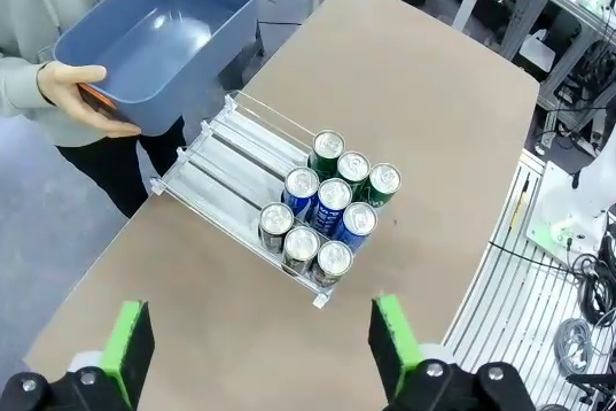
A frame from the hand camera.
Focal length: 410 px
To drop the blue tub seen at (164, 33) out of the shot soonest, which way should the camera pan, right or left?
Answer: right
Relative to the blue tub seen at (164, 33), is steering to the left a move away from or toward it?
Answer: toward
